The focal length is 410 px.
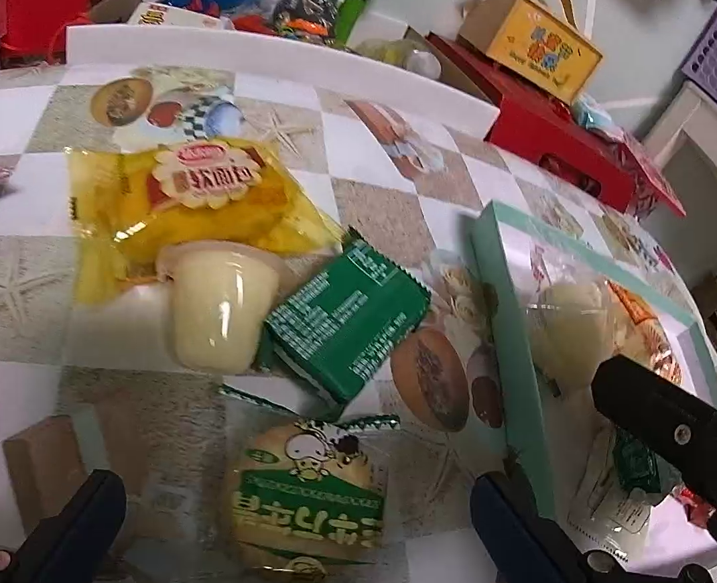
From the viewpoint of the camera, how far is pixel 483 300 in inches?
9.07

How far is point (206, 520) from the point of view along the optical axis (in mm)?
107

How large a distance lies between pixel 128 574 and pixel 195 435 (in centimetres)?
5.2

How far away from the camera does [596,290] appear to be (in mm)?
212

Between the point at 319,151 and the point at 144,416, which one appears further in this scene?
the point at 319,151

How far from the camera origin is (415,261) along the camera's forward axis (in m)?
0.227

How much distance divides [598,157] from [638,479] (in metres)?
0.518

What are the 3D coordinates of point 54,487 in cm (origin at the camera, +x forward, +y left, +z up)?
(9.1, 9.3, -5.8)

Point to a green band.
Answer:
(307, 499)

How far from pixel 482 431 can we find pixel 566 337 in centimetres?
6.6

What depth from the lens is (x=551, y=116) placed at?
1.642 ft

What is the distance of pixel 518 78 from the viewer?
1.879 ft

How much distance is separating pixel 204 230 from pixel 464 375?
0.430 ft

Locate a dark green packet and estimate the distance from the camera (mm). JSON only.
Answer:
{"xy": [347, 325], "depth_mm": 147}

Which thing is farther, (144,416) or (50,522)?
(144,416)

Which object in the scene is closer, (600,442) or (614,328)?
(600,442)

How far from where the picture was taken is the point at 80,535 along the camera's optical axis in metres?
0.062

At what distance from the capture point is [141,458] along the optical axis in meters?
0.110

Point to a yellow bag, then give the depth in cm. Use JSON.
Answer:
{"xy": [189, 204], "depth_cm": 13.5}

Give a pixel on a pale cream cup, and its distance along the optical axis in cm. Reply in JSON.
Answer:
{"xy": [220, 308], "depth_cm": 12.6}

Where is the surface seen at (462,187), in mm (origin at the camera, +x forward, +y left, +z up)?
(298, -79, 79)
